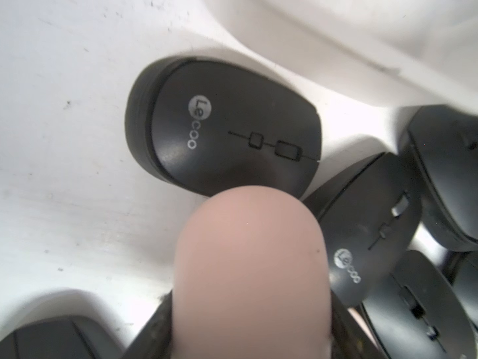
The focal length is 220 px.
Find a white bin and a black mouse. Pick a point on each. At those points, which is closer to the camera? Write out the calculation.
White bin: at (430, 34), depth ≈ 13.2 cm
Black mouse: at (221, 129), depth ≈ 9.2 cm
Compare the depths: 9.2 < 13.2
Closer: black mouse
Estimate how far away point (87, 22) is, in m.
0.10
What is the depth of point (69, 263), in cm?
11.5
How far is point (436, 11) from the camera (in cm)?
13.2
